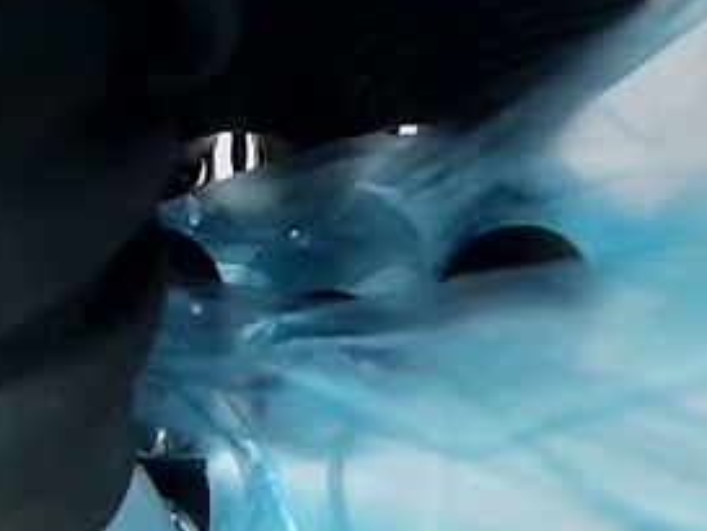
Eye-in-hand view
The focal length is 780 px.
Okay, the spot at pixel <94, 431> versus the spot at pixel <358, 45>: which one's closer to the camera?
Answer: spot at pixel <94, 431>
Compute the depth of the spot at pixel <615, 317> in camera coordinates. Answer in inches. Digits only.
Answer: 5.9
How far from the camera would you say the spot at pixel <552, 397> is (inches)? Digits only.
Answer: 5.8
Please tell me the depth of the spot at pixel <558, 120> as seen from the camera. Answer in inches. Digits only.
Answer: 5.7
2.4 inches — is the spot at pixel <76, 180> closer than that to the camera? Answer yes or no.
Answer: yes
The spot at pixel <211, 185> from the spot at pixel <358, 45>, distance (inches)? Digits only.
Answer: 1.8
